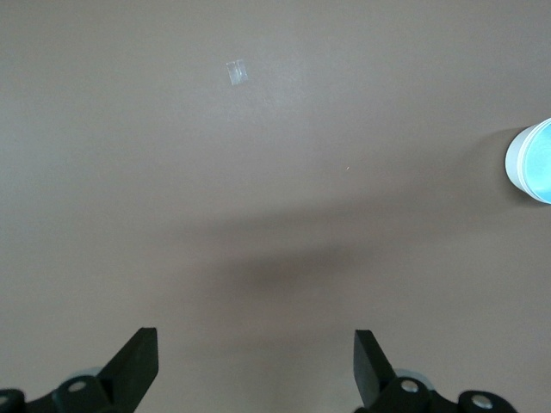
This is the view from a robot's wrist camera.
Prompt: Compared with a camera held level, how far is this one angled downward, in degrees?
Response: 79 degrees

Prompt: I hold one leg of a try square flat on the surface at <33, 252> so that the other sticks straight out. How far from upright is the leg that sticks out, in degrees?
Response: 0 degrees

